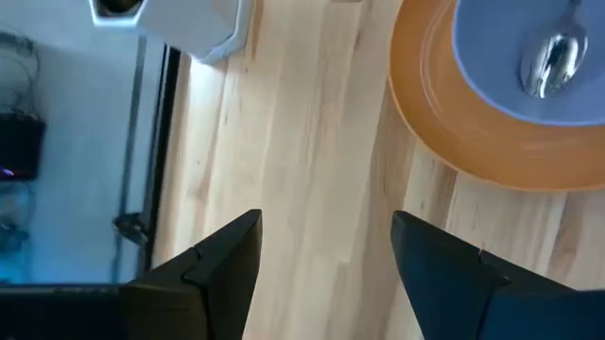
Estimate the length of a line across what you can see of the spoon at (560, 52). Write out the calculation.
Physical size ≈ 4.0 cm
Endpoints: (542, 36), (578, 68)
Size in pixels = √((578 − 542)² + (68 − 36)²) = 48 px
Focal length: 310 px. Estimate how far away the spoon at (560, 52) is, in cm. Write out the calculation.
Depth = focal length × physical size / size in pixels = 310 × 4.0 / 48 = 25.8 cm
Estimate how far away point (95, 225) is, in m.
2.095
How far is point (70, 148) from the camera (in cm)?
220.6
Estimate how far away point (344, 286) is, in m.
0.357
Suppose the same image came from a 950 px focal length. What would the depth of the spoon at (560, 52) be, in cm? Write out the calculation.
Depth = focal length × physical size / size in pixels = 950 × 4.0 / 48 = 79.2 cm
